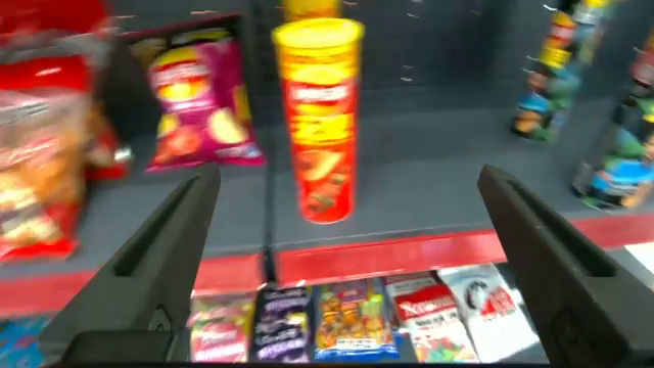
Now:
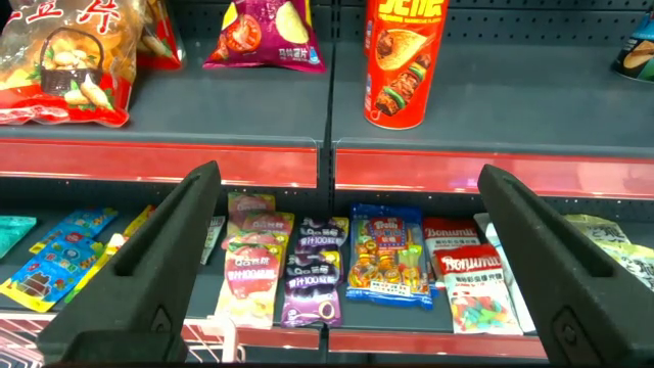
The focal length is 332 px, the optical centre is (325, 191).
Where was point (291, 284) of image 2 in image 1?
[261, 355]
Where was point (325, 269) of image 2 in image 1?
[292, 332]
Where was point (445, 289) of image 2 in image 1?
[408, 335]
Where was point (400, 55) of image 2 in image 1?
[320, 169]
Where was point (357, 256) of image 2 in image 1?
[321, 314]
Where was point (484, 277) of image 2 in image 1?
[441, 318]
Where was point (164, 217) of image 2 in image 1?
on the gripper
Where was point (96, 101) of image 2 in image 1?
[42, 235]
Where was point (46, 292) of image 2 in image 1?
out of view
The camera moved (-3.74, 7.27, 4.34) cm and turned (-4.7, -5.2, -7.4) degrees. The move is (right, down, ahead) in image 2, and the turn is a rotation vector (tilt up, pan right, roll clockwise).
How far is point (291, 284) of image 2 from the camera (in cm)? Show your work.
Same point in image 1: (261, 355)
Lens distortion: small
Corrected for the turn = (261, 355) rotated by (4.7, 5.2, 7.4) degrees = (276, 313)
Disparity in y = 313 - 284 = 29 px
Pixels from centre = 313 - 191 = 122 px
Depth = (focal length * move down - pixels from centre * move ahead) / disparity = (332 * 7.27 - 122 * 4.34) / 29 = (2413.64 - 529.48) / 29 = 1884.16 / 29 = 65.0 cm
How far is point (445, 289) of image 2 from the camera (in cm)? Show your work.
Same point in image 1: (408, 335)
Lens distortion: small
Corrected for the turn = (408, 335) rotated by (4.7, 5.2, 7.4) degrees = (420, 318)
Disparity in y = 318 - 289 = 29 px
Pixels from centre = 318 - 191 = 127 px
Depth = (focal length * move down - pixels from centre * move ahead) / disparity = (332 * 7.27 - 127 * 4.34) / 29 = (2413.64 - 551.18) / 29 = 1862.46 / 29 = 64.2 cm
